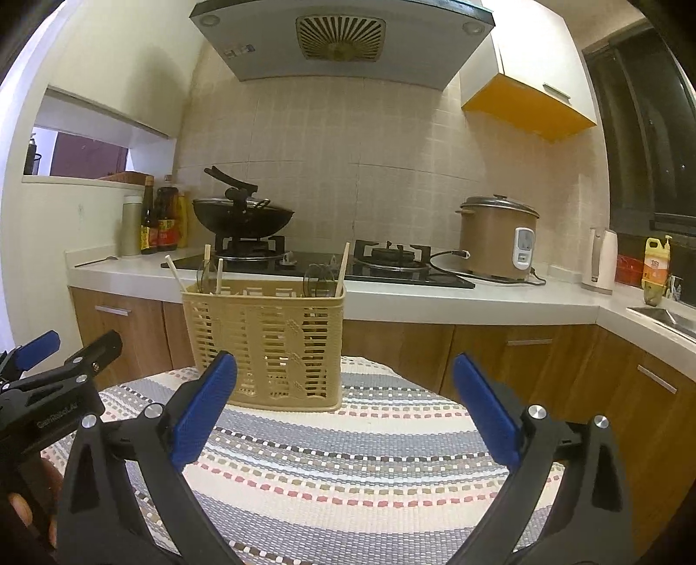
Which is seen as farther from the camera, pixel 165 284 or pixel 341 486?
pixel 165 284

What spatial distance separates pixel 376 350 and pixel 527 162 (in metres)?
1.15

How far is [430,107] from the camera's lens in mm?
912

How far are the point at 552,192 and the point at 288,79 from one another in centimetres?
133.7

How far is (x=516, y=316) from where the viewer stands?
1.512 ft

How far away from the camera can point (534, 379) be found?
0.52 metres

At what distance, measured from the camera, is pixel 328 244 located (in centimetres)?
103.1

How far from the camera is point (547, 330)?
485 mm

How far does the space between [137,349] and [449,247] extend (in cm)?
112.2

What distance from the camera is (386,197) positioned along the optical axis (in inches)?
39.18

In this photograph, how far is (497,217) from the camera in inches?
26.68

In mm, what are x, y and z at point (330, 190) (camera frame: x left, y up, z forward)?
(63, 355, 989)

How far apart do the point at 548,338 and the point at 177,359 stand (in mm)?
859

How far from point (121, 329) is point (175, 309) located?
0.699 feet

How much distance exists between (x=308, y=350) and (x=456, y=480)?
0.675 ft

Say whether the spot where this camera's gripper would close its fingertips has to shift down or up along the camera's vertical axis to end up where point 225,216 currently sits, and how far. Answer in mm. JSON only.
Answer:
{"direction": "up", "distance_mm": 205}

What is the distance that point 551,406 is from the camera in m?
0.54

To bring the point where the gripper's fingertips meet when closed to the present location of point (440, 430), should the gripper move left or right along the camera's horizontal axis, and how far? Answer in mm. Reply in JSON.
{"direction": "right", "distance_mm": 106}

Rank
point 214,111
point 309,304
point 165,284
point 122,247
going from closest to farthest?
1. point 309,304
2. point 165,284
3. point 122,247
4. point 214,111

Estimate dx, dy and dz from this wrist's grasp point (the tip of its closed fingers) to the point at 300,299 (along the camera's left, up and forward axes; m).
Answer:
(0.046, 0.020, 0.130)

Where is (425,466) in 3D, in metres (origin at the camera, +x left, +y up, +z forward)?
(-0.077, -0.181, 0.209)

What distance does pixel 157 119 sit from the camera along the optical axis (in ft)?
2.39

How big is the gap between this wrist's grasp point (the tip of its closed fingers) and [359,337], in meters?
0.36

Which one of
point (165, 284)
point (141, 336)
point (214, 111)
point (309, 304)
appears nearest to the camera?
point (309, 304)

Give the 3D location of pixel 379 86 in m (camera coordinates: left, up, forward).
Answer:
(-0.137, 0.820, 0.893)

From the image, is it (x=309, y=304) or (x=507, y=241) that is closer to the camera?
(x=309, y=304)
